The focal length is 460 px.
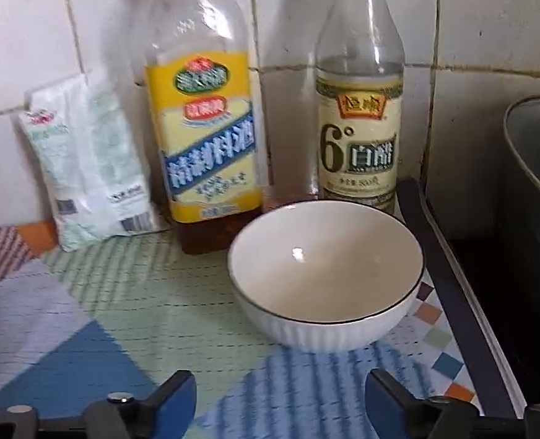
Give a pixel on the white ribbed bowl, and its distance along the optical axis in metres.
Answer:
(326, 273), 0.307 metres

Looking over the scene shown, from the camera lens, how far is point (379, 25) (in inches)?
11.39

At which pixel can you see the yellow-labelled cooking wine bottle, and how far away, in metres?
(202, 107), 0.313 metres

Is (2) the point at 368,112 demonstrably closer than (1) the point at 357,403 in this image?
No

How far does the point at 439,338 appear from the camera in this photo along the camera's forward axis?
28.4cm

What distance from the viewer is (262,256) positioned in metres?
0.303

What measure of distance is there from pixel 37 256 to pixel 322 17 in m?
0.327

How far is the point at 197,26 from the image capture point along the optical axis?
0.974 ft

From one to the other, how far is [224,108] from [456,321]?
0.717ft

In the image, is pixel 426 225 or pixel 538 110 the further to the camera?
pixel 426 225

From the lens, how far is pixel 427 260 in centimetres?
35.1

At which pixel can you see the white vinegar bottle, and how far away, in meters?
(358, 93), 0.303 meters

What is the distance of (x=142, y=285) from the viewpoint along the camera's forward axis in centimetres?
34.9

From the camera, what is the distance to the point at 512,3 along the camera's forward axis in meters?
0.329

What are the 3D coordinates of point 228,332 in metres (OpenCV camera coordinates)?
(-0.028, 0.076, 0.303)

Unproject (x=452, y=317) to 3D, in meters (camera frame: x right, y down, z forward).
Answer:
(0.127, 0.066, 0.300)

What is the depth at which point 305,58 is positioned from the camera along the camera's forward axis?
1.199 ft

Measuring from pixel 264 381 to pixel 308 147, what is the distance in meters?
0.219

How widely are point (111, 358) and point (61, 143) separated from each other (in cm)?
18.1

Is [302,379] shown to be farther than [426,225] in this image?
No
